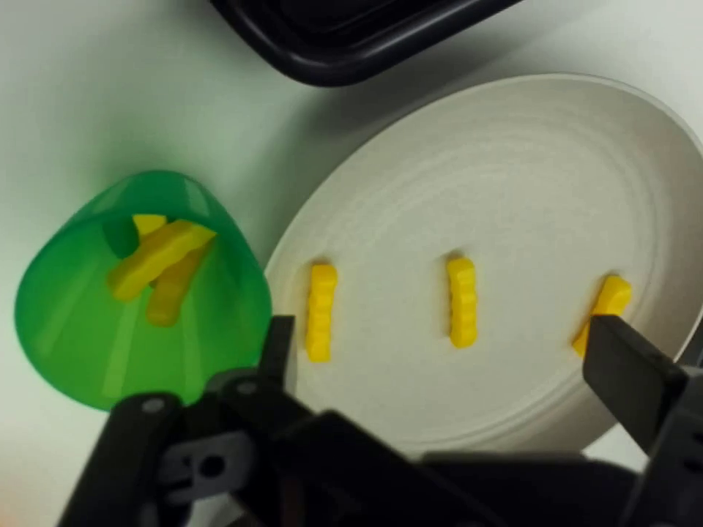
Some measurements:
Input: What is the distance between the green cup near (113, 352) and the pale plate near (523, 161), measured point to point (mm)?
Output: About 200 millimetres
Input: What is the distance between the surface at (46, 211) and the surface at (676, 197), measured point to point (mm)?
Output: About 294 millimetres
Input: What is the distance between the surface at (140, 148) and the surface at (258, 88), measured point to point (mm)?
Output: About 54 millimetres
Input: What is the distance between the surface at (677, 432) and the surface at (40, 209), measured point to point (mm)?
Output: About 228 millimetres
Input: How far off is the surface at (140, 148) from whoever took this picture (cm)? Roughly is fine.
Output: About 22 centimetres
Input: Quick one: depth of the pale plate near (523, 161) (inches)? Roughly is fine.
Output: About 10 inches
